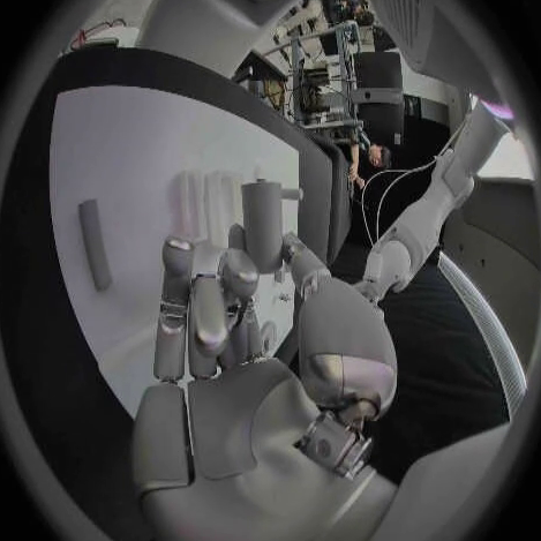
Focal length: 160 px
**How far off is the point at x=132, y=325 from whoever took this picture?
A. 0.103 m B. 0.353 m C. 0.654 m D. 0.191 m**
A. 0.103 m

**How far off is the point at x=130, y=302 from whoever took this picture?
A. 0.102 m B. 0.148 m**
A. 0.102 m

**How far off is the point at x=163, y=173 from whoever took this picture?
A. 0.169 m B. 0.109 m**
B. 0.109 m

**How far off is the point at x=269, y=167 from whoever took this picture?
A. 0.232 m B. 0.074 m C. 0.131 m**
A. 0.232 m

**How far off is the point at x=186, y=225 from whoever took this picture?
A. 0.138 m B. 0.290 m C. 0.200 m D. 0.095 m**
A. 0.138 m

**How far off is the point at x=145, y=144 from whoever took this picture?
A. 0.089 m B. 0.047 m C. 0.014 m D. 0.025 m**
A. 0.089 m

